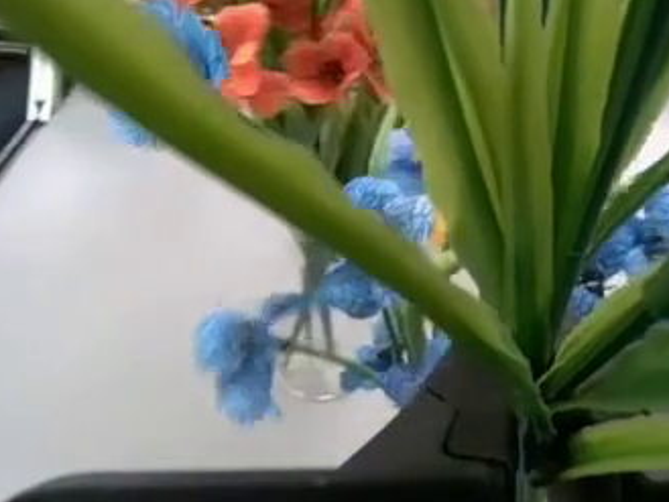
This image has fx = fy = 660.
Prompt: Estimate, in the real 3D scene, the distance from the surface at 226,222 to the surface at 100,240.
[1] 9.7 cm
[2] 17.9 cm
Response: [1]

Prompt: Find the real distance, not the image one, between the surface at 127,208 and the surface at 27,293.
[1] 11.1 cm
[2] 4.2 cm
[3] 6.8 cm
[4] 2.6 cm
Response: [1]

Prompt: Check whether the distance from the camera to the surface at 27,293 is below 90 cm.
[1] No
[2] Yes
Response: [2]

